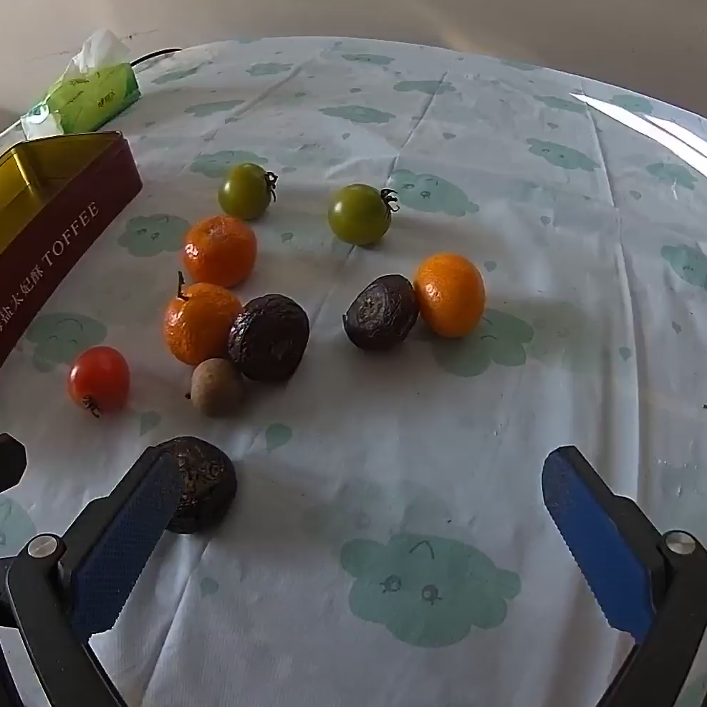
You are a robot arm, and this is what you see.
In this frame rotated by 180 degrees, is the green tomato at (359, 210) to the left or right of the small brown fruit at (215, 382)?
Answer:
Left.
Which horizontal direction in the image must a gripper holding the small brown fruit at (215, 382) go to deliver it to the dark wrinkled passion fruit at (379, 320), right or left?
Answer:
Right.
